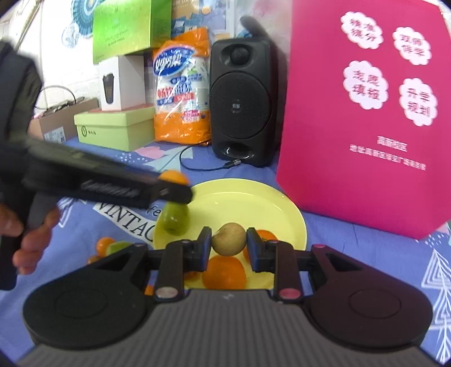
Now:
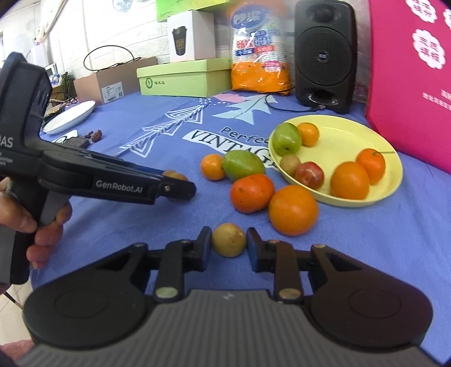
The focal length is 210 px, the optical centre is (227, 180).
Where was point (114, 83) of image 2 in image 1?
[56, 128]
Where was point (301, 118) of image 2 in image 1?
[201, 186]
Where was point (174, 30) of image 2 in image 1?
[104, 77]
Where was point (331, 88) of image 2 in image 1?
[246, 141]
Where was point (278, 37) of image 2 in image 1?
[199, 83]
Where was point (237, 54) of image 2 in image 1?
[158, 103]
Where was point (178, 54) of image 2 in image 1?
[107, 102]
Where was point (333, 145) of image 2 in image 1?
[232, 216]
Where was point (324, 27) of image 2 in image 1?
[238, 72]
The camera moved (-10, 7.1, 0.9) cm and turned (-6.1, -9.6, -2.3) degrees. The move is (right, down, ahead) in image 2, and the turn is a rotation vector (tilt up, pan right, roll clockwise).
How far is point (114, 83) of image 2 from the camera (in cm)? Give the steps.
Match in image 1: (56, 128)
Lens distortion: too large to triangulate
Depth ≈ 58.5 cm
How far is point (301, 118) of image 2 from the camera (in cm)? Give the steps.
Match in image 1: (201, 186)
Lens distortion: too large to triangulate
Depth ≈ 30.4 cm
